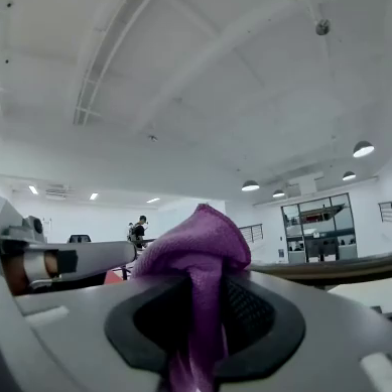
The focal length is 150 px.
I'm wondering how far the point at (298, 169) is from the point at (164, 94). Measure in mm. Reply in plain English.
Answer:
A string stretched from the point at (164, 94) to the point at (298, 169) would measure 5603 mm.
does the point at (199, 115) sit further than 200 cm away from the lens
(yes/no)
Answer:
yes
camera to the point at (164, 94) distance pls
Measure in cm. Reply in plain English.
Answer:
In camera coordinates, the point at (164, 94) has a depth of 233.3 cm.
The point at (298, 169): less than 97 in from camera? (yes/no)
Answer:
no
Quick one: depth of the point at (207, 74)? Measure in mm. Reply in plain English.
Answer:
The estimated depth of the point at (207, 74) from the camera is 2121 mm.
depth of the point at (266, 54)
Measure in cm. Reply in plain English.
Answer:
Along the camera's viewing axis, the point at (266, 54) is 166.5 cm out.
